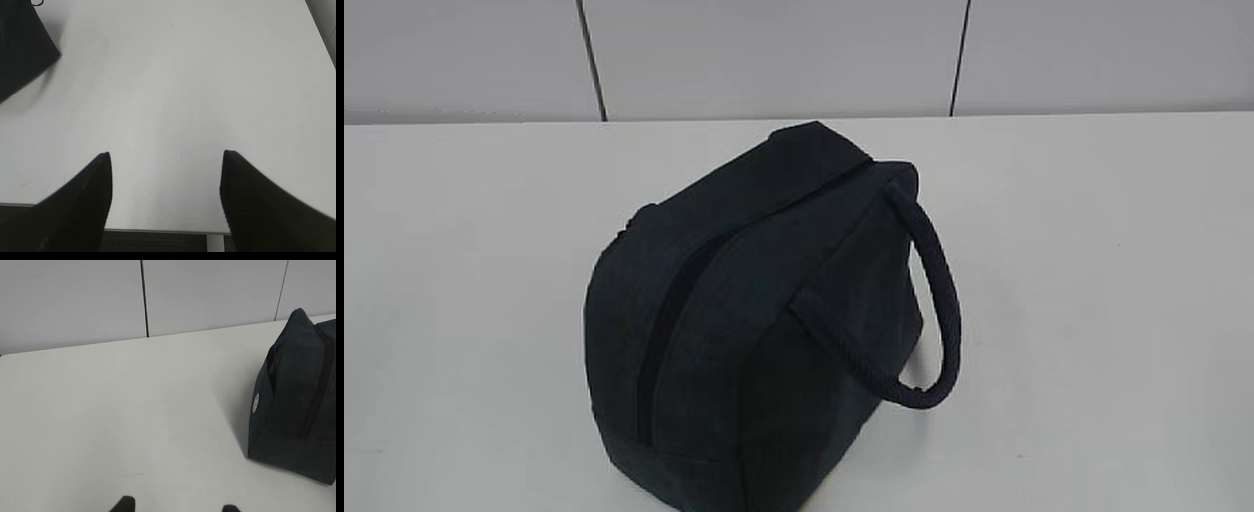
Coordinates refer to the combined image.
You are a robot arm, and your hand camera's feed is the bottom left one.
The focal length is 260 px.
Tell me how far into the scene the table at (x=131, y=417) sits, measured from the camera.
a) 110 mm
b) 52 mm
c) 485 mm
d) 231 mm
c)
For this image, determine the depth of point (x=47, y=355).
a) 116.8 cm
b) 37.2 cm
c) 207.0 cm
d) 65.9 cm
d)
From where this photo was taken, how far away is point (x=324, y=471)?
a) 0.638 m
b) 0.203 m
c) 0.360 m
c)
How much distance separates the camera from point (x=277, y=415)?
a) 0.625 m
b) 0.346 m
b)
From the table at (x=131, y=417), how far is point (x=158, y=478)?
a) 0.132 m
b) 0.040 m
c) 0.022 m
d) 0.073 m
a)
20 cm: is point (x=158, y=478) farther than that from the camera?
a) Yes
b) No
a)
